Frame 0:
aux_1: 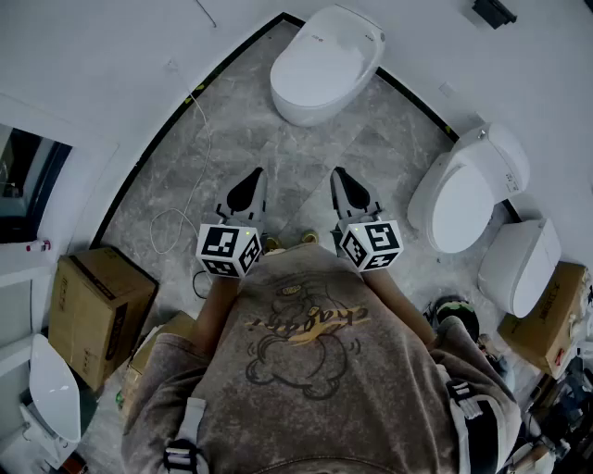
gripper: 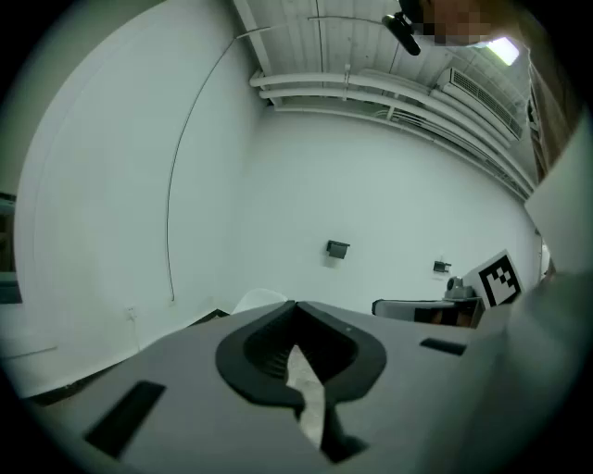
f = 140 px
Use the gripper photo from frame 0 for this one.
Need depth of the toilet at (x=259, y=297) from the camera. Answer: 3.3 ft
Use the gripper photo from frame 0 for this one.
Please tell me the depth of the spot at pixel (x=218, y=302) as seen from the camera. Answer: 4.6 ft
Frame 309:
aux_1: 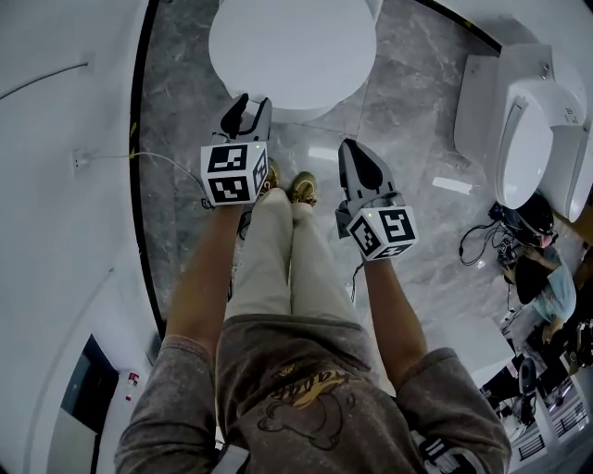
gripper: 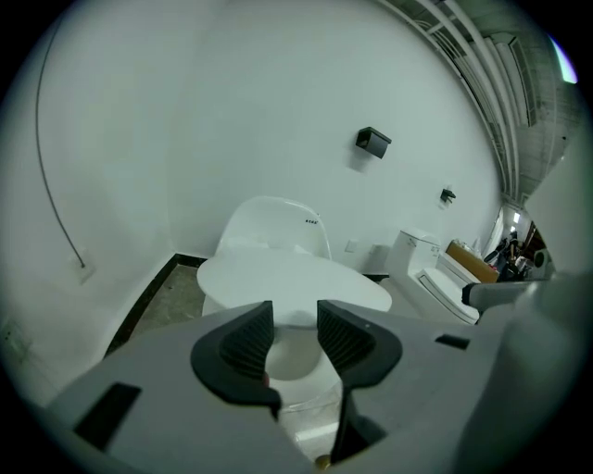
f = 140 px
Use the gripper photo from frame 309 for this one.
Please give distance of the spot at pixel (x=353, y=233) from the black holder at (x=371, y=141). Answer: 2.0 ft
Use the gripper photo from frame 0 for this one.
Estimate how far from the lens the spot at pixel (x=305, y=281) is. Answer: 4.2 ft
